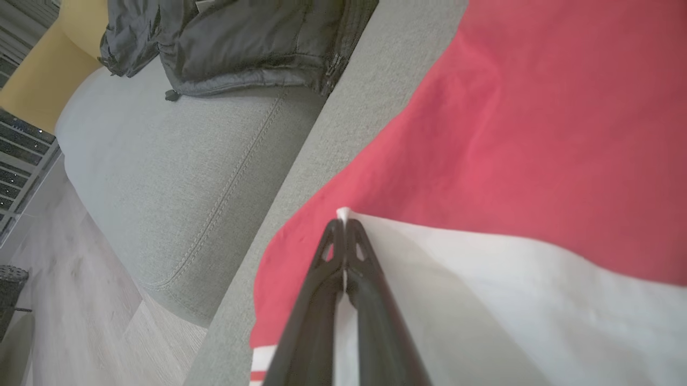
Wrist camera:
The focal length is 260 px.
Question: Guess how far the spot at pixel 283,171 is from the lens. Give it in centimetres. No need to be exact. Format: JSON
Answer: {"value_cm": 33}

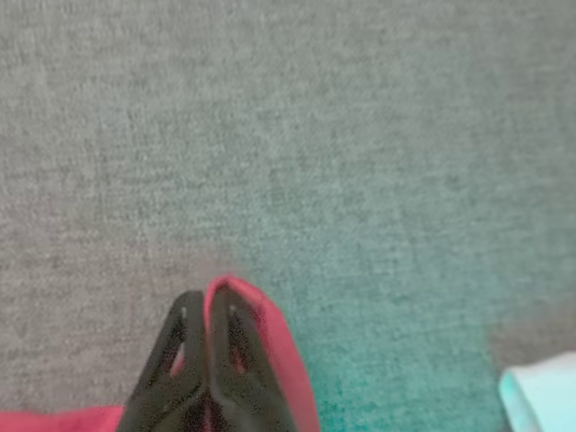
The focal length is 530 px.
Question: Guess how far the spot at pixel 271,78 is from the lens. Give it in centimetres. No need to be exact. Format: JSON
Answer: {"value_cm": 12}

